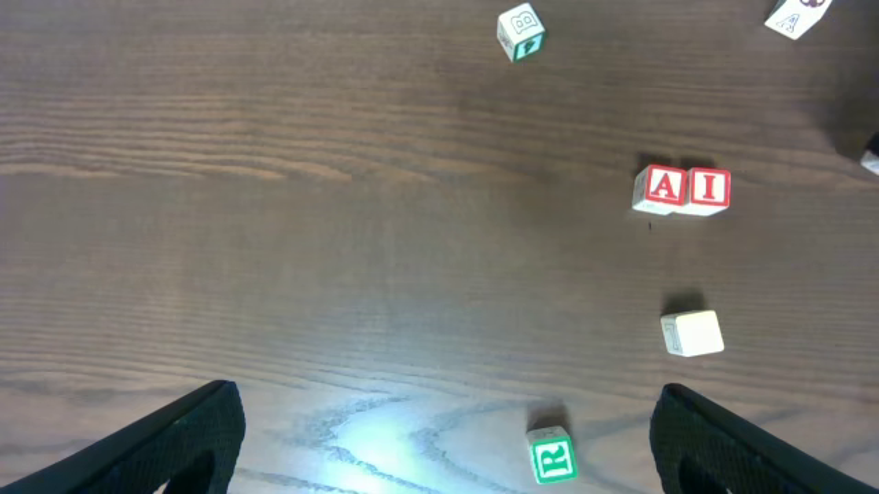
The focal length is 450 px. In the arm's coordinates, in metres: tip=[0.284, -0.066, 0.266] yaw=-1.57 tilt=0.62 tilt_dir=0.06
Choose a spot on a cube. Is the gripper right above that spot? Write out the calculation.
Cube: pixel (554, 460)
Spot straight below the gripper: (455, 344)
Offset right in the picture ≈ 0.071 m
Offset up in the picture ≈ -0.080 m
Picture right, in the arm's axes = (cos(yaw), sin(yaw)) = (cos(-1.57), sin(-1.57)) = (0.001, -1.000)
Picture up, in the arm's axes = (-sin(yaw), cos(yaw)) = (1.000, 0.001)
Move = offset right * picture right + offset up * picture up = 0.071 * (0.001, -1.000) + (-0.080) * (1.000, 0.001) = (-0.080, -0.071) m
Target = tip + move = (0.284, -0.066) + (-0.080, -0.071) = (0.204, -0.137) m
Length of the move = sqrt((-0.080)^2 + (-0.071)^2) = 0.107 m
Lined up (within 0.02 m)? 0.107 >= 0.02, so no
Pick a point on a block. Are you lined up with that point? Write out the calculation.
Block: pixel (691, 328)
Spot straight below the gripper: (455, 344)
Offset right in the picture ≈ 0.175 m
Offset up in the picture ≈ 0.014 m
Picture right, in the arm's axes = (cos(yaw), sin(yaw)) = (cos(-1.57), sin(-1.57)) = (0.001, -1.000)
Picture up, in the arm's axes = (-sin(yaw), cos(yaw)) = (1.000, 0.001)
Move = offset right * picture right + offset up * picture up = 0.175 * (0.001, -1.000) + 0.014 * (1.000, 0.001) = (0.014, -0.175) m
Target = tip + move = (0.284, -0.066) + (0.014, -0.175) = (0.298, -0.241) m
Length of the move = sqrt(0.014^2 + (-0.175)^2) = 0.176 m
Lined up (within 0.02 m)? 0.176 >= 0.02, so no
